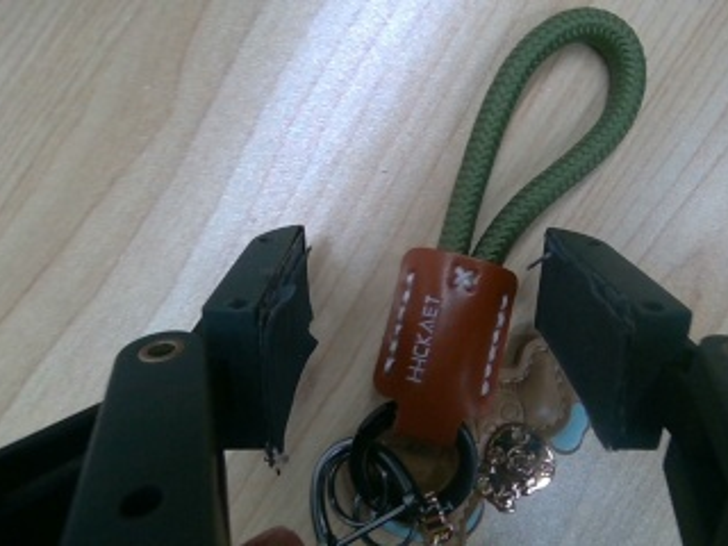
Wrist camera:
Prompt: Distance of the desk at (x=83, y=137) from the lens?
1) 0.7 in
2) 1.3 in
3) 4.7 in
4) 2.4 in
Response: 3) 4.7 in

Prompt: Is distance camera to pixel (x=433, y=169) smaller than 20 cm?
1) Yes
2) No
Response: 1) Yes

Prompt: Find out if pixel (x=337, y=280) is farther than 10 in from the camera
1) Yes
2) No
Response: 2) No

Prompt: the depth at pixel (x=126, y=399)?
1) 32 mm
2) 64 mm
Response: 2) 64 mm

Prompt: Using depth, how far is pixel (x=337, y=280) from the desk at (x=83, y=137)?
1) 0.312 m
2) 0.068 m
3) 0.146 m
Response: 2) 0.068 m

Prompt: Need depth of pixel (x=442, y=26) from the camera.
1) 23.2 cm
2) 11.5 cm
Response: 2) 11.5 cm

